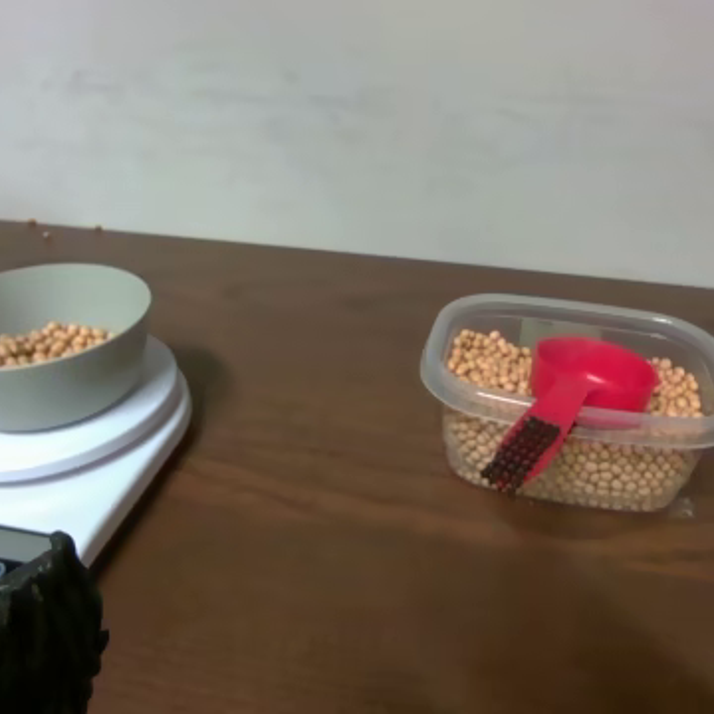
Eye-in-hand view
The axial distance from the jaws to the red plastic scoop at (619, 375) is 0.238 m.
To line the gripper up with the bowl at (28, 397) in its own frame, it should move 0.172 m left and 0.073 m down.
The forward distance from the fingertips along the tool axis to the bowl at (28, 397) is 0.193 m.
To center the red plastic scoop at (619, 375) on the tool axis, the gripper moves 0.121 m right and 0.083 m down.
